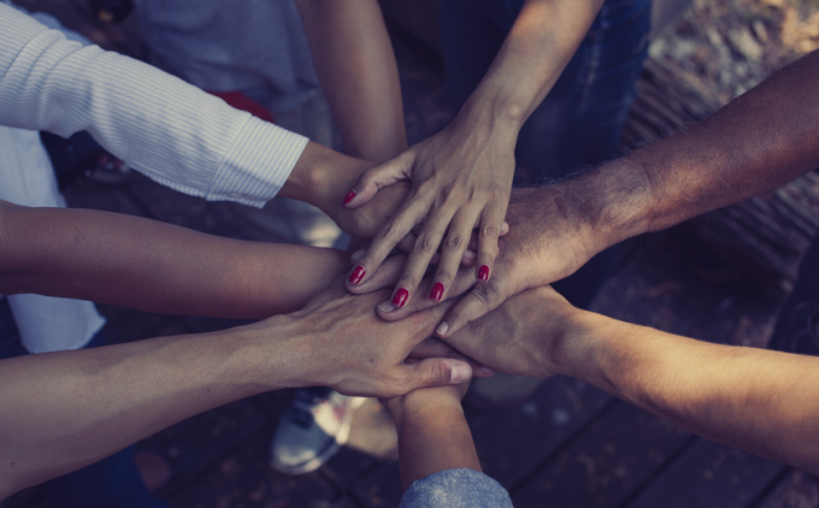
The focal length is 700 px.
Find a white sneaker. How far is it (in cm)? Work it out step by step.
Pixel: (312, 430)
Edges: (276, 470), (343, 395)
Size in the image = √((343 − 276)² + (470 − 395)²) = 101 px
Actual size ≈ 18.0 cm
Depth = focal length × actual size / size in the image = 700 × 18.0 / 101 = 124.8 cm
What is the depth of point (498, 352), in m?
0.927
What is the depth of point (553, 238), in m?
0.939
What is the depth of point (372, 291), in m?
0.909
